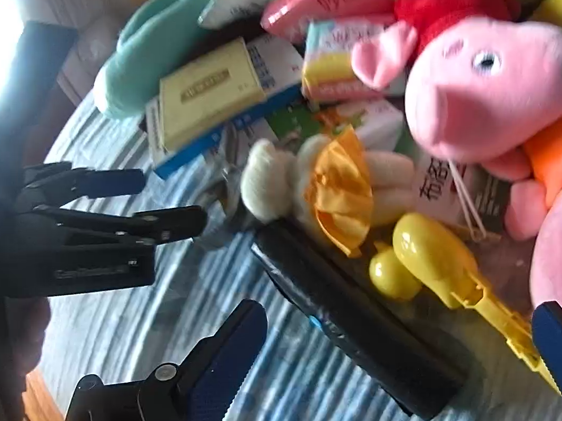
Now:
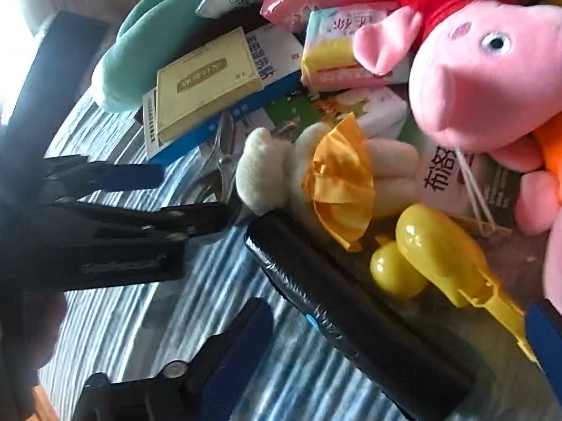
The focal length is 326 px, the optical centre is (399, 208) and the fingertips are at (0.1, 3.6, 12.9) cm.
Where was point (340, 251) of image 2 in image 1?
[341, 257]
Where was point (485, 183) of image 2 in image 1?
[477, 192]
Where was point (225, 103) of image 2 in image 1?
[228, 114]
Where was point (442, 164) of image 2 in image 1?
[436, 174]
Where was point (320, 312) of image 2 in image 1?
[323, 313]
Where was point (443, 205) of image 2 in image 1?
[437, 213]
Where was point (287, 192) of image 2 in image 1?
[291, 202]
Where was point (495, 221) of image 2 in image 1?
[485, 228]
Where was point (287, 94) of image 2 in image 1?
[288, 105]
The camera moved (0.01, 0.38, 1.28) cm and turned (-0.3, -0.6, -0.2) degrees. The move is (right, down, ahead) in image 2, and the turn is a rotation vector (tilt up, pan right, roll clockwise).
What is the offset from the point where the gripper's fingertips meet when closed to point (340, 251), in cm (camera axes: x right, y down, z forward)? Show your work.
Same point in image 1: (341, 257)
Lens distortion: small
Corrected for the turn = (341, 257) rotated by (0.3, 0.6, 0.2) degrees = (344, 255)
Disparity in x = 344 − 340 = 4 px, too small to triangulate
Depth by eye ≈ 17.6 cm
Right of the camera = (x − centre x) × depth / focal length = (340 − 399) × 17.6 / 326 = -3.2 cm
Down from the camera = (y − centre y) × depth / focal length = (251 − 208) × 17.6 / 326 = 2.3 cm
From the fingertips = (right, down, depth) − fingertips = (-3.2, 2.3, 17.6) − (0.1, 3.6, 12.9) = (-3.3, -1.3, 4.7) cm
Would the fingertips close on that exact spot? no
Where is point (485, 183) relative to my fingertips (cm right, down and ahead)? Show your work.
Same point in image 1: (477, 192)
Lens distortion: small
Corrected for the turn = (477, 192) rotated by (0.3, 0.6, 0.2) degrees = (481, 191)
Disparity in y = 191 − 183 = 8 px, too small to triangulate
Depth by eye ≈ 18.7 cm
Right of the camera ≈ 5.1 cm
Down from the camera ≈ -1.4 cm
From the fingertips = (right, down, depth) − fingertips = (5.1, -1.4, 18.7) − (0.1, 3.6, 12.9) = (5.0, -5.0, 5.8) cm
Would the fingertips close on that exact spot? no
